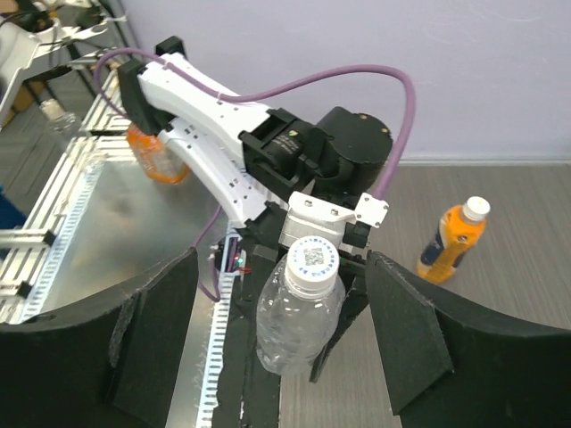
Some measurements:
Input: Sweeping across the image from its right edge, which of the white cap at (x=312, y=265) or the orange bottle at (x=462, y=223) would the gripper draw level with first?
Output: The orange bottle
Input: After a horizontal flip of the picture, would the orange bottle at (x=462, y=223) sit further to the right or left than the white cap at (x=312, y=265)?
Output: Left
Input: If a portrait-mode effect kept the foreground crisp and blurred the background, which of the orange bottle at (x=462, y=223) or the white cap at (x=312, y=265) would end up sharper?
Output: The white cap
